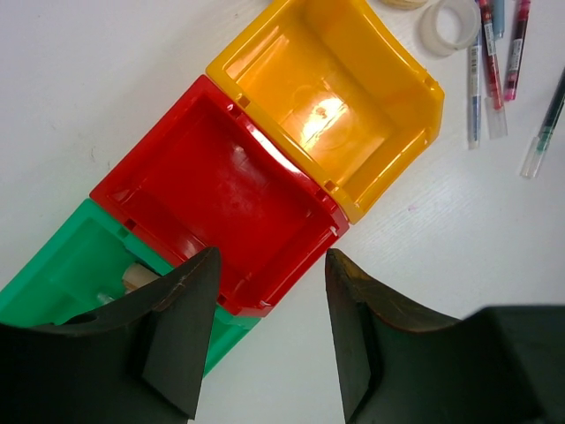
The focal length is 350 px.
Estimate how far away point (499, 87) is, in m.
0.346
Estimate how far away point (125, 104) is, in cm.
30.4
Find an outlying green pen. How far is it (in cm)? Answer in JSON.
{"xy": [540, 143], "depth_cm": 36.6}
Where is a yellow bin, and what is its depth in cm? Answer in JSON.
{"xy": [316, 70], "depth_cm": 31.8}
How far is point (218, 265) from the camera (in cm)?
14.6
